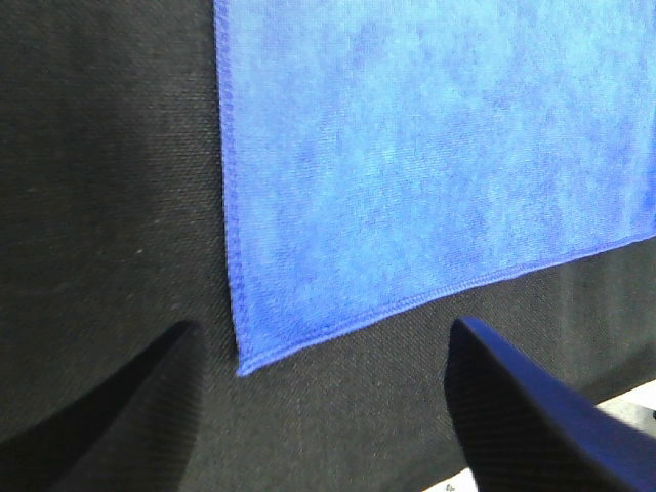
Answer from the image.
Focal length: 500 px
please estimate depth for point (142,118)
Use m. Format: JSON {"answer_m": 0.165}
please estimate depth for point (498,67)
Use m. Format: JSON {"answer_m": 0.260}
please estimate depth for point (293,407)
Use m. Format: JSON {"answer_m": 0.205}
